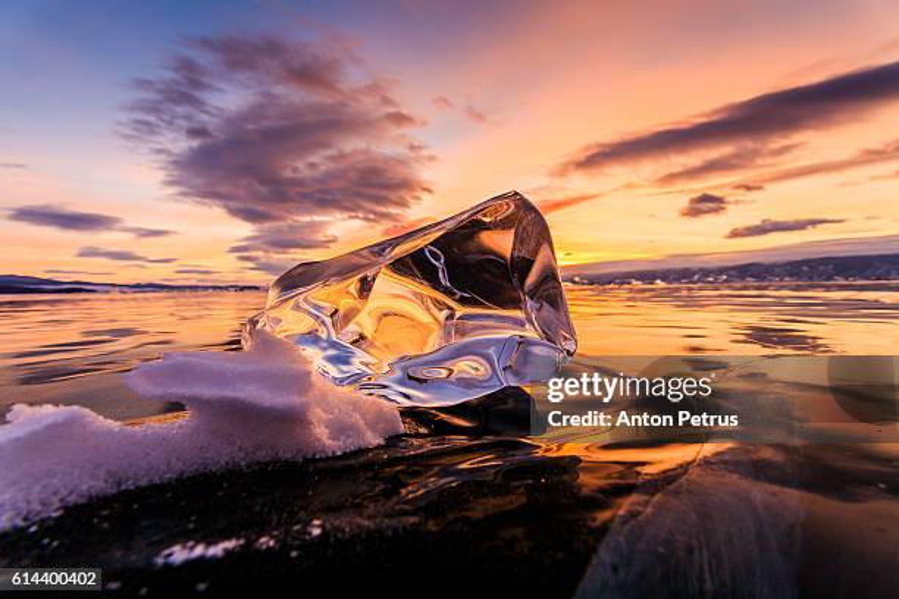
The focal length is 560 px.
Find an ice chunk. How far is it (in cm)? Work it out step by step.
Pixel: (432, 307)
Edge pixels: (244, 334), (561, 289)
Apparent size = √((561 − 244)² + (334 − 289)²) = 320 px
Real size ≈ 35.0 cm
Distance = focal length × real size / apparent size = 560 × 35.0 / 320 = 61.2 cm
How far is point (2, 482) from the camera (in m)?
0.318
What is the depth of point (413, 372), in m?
0.566
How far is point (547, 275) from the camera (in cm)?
68.1
